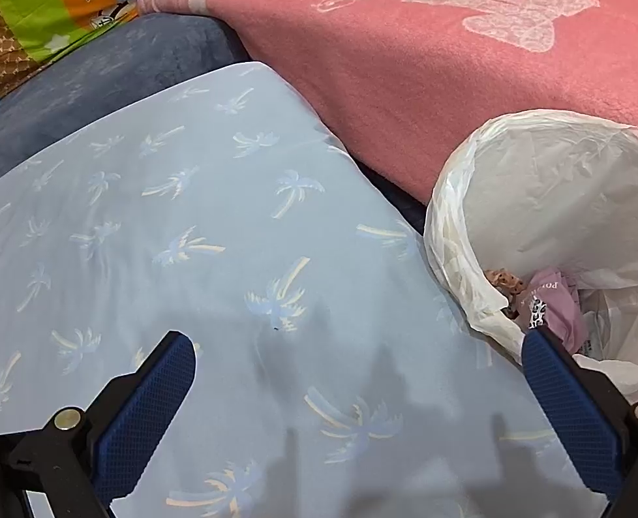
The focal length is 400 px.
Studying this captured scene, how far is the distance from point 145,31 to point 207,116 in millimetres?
537

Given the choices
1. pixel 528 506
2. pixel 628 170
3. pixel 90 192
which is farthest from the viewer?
pixel 90 192

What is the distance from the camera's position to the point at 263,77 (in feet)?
1.454

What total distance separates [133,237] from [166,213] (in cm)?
3.5

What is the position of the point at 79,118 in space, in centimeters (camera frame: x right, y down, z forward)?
(-42.0, -22.6, 57.1)

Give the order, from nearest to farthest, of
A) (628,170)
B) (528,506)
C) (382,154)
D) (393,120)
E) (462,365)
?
(528,506) → (462,365) → (628,170) → (393,120) → (382,154)

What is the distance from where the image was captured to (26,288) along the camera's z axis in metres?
0.296

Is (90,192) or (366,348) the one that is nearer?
(366,348)

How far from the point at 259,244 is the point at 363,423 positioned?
141 millimetres

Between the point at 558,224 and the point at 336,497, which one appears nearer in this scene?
the point at 336,497

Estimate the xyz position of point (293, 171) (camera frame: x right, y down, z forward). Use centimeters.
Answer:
(-2.1, -7.1, 32.1)

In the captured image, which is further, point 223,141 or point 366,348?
point 223,141

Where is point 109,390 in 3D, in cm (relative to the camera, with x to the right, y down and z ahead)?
(-5.1, 3.2, 8.4)

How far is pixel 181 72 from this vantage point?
661mm

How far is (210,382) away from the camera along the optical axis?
22.2 cm

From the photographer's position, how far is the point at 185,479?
18.8 centimetres

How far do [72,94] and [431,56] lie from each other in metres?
0.616

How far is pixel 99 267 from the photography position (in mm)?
294

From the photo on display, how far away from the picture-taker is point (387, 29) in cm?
39.8

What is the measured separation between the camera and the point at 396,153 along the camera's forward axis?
1.657 feet

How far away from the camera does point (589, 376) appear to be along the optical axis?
0.077 metres

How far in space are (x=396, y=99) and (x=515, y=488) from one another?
42.6 cm

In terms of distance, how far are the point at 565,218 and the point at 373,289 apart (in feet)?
0.830
